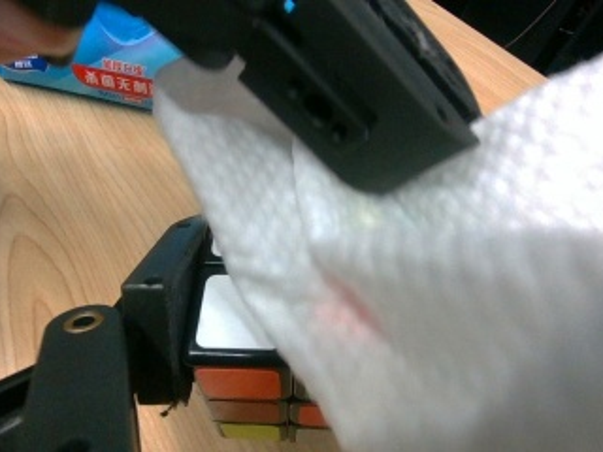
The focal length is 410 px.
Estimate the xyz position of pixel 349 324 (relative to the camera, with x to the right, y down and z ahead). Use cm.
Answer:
(0.9, 1.9, 8.0)

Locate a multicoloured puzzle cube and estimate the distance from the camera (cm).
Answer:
(245, 383), 9.1 cm

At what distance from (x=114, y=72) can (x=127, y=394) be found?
0.755 feet

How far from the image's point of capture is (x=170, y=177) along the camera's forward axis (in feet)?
0.773

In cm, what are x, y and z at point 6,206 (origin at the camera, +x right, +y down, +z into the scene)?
(-14.9, -1.0, 20.1)

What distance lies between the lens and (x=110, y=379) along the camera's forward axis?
0.064 meters

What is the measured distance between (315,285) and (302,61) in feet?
0.140

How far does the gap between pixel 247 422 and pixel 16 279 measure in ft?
0.446

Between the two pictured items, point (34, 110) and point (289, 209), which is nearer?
point (289, 209)

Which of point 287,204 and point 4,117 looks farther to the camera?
point 4,117

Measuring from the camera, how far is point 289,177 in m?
0.070

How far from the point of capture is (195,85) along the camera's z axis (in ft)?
0.231

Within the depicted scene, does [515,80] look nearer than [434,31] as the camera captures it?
Yes

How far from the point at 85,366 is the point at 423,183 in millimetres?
62

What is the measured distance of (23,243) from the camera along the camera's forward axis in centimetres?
19.1

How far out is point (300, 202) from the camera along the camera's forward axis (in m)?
0.069

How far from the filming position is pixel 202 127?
7.1cm

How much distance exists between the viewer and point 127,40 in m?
0.232
